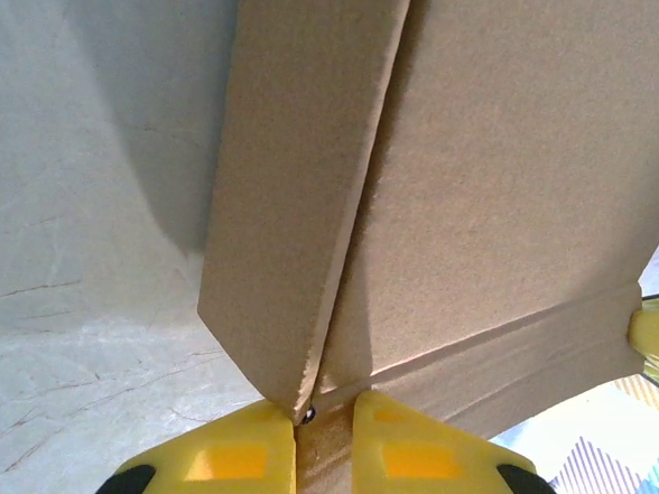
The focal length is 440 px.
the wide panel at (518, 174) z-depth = 101 mm
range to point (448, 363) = 120 mm
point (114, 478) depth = 59 mm
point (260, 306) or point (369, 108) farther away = point (260, 306)
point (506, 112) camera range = 88 mm
